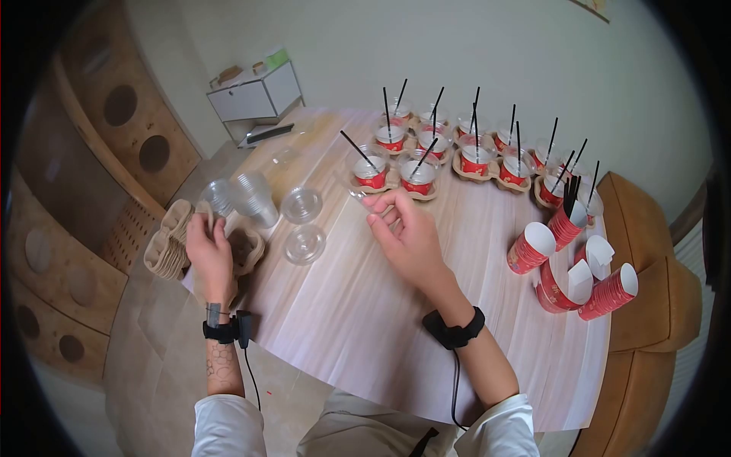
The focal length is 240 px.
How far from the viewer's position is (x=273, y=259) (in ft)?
1.657

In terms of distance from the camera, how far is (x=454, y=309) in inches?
10.89

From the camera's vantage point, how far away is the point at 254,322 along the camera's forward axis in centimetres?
43.8

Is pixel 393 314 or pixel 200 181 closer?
pixel 393 314

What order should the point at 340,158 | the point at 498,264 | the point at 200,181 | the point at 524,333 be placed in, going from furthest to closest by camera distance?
the point at 200,181 > the point at 340,158 > the point at 498,264 > the point at 524,333

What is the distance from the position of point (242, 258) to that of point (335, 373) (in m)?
0.342

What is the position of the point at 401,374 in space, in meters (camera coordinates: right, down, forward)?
(0.065, 0.253, 0.357)

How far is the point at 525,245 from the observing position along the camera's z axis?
352mm

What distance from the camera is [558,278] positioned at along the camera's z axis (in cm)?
39.3

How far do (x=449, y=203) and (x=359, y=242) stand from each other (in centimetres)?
23.0

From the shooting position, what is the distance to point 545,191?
44.4cm

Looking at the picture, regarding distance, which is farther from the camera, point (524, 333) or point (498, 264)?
point (498, 264)

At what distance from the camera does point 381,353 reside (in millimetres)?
380

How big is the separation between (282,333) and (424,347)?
27.5 centimetres

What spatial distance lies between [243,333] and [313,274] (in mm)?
192

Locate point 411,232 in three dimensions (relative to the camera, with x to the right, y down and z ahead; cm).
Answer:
(5.5, 0.1, 27.6)

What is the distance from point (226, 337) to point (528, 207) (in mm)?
717

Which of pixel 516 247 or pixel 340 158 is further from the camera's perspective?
pixel 340 158

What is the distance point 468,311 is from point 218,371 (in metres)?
0.409

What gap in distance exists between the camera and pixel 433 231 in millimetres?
286

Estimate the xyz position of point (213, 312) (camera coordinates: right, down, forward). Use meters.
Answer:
(-0.245, 0.132, 0.306)

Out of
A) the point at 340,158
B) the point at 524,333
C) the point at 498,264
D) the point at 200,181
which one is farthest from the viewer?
the point at 200,181

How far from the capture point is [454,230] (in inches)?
19.35
